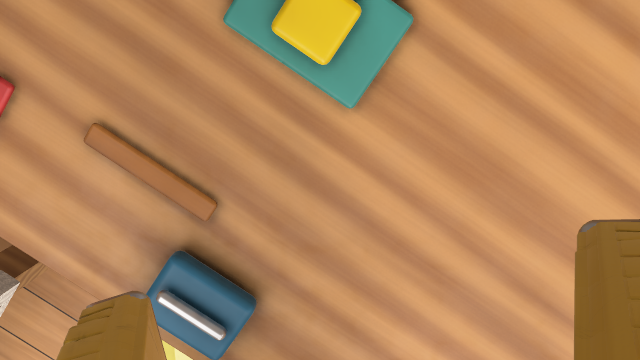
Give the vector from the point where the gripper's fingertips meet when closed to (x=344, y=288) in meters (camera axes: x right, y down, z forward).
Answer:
(0.010, 0.063, 0.344)

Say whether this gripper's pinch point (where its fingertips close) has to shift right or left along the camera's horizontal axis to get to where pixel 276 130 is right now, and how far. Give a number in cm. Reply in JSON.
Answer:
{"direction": "left", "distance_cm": 5.0}

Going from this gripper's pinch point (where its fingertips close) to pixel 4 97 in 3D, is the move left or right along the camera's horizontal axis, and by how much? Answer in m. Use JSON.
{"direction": "left", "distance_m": 0.286}

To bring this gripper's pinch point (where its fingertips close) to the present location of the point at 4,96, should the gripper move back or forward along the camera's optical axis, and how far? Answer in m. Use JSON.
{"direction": "forward", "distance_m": 0.319}

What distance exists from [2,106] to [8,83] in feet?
0.07

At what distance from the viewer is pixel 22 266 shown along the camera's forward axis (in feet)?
3.37

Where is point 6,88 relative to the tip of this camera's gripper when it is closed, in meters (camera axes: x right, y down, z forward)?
(-0.283, -0.115, 0.317)

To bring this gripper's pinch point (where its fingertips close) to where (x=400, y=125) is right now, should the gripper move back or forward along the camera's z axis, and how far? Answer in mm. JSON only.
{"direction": "forward", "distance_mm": 306}

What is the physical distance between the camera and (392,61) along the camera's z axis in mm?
458

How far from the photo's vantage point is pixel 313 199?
49.1 cm

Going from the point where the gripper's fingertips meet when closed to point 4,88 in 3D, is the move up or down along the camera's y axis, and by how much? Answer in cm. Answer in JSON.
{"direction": "up", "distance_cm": 11.5}

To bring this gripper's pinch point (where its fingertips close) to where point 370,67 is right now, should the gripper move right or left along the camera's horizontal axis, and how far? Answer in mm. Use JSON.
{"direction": "right", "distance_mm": 29}

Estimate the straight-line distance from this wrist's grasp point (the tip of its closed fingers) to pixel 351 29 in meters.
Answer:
0.32

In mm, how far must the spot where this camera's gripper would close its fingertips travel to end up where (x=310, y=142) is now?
323

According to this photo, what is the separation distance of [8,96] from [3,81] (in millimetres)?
13

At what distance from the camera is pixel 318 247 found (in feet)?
1.64

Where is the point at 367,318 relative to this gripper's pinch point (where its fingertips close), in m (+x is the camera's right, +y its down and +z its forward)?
(0.032, 0.092, 0.349)

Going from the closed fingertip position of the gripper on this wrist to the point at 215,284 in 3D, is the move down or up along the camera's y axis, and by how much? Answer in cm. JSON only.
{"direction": "down", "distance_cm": 5.7}

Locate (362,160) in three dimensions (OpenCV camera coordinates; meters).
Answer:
(0.037, -0.017, 0.479)
